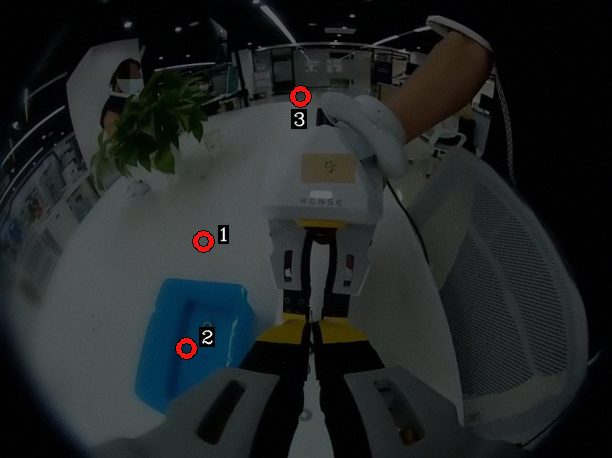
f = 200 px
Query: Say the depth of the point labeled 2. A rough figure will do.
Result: 19 cm
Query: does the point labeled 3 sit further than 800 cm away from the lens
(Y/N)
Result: N
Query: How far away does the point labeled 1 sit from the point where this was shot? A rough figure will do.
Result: 33 cm
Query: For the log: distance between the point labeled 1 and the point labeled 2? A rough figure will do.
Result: 20 cm
